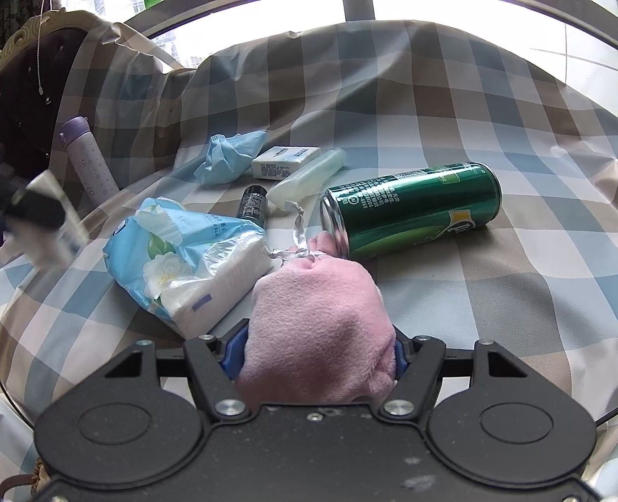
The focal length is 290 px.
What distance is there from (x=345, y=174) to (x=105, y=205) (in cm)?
37.9

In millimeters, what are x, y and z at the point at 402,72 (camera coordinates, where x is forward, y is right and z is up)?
(371, 137, 287)

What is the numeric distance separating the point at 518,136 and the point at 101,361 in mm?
569

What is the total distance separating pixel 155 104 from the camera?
439 millimetres

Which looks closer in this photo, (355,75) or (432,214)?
(432,214)

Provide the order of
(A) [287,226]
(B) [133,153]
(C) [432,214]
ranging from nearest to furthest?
(C) [432,214]
(A) [287,226]
(B) [133,153]

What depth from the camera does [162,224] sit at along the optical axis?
0.580 ft

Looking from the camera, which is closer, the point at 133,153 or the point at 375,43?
the point at 375,43

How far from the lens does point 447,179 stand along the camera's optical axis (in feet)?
0.618

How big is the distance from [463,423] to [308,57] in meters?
0.514

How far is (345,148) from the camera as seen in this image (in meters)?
0.378

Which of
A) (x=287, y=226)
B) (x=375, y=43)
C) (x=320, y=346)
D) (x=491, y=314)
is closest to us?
(x=320, y=346)

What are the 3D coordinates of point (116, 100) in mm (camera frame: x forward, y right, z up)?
(423, -406, 318)

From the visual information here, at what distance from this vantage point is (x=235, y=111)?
447 millimetres

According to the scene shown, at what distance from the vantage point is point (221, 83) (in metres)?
0.438

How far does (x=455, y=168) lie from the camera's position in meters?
0.195

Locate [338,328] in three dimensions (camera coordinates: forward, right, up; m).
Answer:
(0.107, 0.009, -0.028)

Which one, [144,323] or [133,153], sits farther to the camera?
[133,153]

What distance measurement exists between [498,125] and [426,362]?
1.409 feet

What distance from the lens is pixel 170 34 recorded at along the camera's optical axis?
590mm

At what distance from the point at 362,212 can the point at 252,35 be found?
0.706 m

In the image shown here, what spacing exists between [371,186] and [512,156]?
0.285 meters

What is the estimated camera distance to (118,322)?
194 mm
